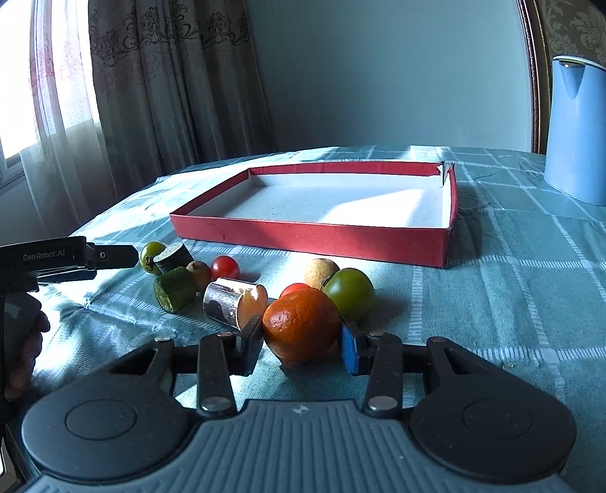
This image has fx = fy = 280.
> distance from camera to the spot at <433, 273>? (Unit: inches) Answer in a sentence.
The estimated depth of the spot at <433, 273> from the camera is 8.2 inches.
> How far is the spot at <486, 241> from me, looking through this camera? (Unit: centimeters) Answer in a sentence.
The z-distance from the camera to the spot at <486, 241> is 22.4 centimeters.
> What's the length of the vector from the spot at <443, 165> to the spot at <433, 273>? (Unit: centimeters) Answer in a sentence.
The direct distance between the spot at <443, 165> and the spot at <433, 273> works out to 19.8 centimeters.
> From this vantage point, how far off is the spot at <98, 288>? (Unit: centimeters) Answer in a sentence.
Looking through the camera, the spot at <98, 288> is about 26.3 centimeters away.
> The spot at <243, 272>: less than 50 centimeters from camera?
yes
